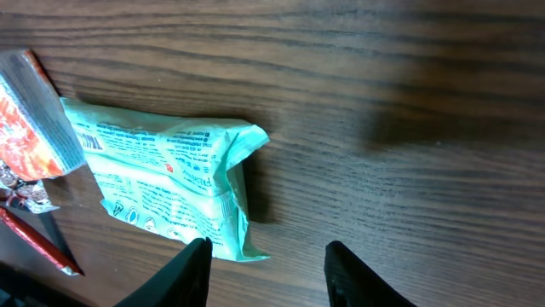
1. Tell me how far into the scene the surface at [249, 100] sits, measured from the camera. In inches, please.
4.7 in
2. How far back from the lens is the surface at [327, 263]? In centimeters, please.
9.3 cm
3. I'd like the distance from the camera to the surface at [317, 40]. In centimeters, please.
9.8 cm
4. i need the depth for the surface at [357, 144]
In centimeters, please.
11.1 cm
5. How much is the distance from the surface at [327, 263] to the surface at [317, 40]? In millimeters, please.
77 mm
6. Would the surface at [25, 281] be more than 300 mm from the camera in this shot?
Yep
